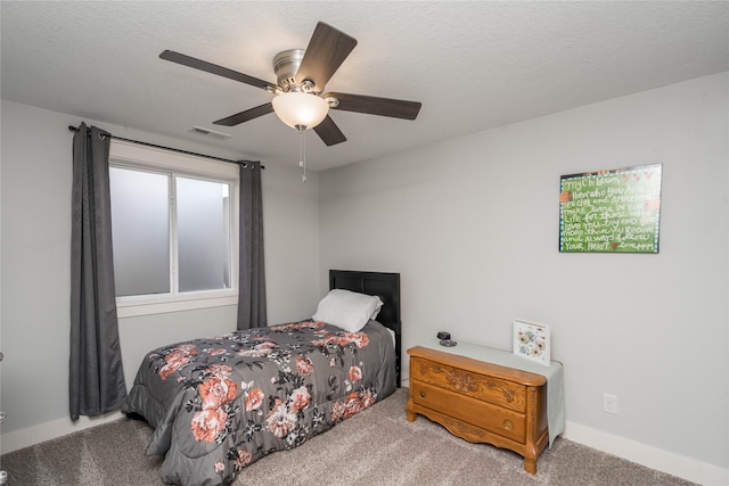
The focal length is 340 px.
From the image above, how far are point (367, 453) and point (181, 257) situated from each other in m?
2.41

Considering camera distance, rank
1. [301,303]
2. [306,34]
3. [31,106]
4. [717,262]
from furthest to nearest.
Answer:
[301,303]
[31,106]
[717,262]
[306,34]

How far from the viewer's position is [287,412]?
2275 millimetres

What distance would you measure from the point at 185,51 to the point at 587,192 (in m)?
2.60

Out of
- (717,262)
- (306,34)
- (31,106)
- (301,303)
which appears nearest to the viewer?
(306,34)

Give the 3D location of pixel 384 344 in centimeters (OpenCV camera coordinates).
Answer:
(18, 94, 309)

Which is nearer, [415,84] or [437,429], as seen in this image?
[415,84]

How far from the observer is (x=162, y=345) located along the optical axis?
115 inches

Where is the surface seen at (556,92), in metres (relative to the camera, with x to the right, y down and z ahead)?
(1.23, -0.96, 2.15)

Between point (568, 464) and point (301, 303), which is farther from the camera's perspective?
point (301, 303)

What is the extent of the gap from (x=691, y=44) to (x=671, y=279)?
4.19 feet

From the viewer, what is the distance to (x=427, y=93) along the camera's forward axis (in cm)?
216

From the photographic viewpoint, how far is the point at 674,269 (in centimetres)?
202

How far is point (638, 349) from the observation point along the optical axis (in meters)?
2.13

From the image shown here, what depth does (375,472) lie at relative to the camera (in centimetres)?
202

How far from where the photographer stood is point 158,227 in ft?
10.1

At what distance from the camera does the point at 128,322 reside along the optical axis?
2.75 m

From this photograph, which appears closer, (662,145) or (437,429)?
(662,145)

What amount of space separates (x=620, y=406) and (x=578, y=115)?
1.98 meters

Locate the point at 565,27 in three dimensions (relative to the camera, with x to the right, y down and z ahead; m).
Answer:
(0.91, -0.98, 1.52)

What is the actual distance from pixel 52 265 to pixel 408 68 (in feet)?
9.21

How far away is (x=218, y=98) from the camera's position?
88.1 inches

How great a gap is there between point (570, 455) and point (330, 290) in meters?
2.56
